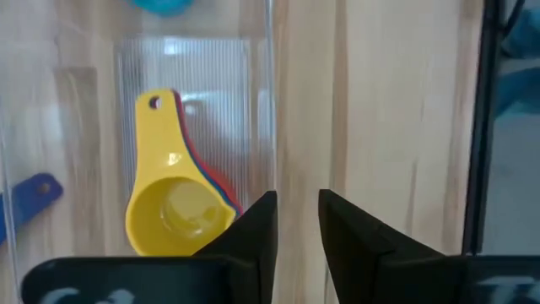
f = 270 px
Question: Please tell me if, in the camera image, the end effector must shift up or down to be aimed at the yellow cup located at (180, 210).
Answer: down

Question: How far should I advance the hand so its fingertips are level with the yellow cup located at (180, 210)? Round it.
Answer: about 12 cm

Question: Determine the left-right offset of the yellow cup located at (180, 210) from the fingertips. Round it.
Answer: left 10 cm

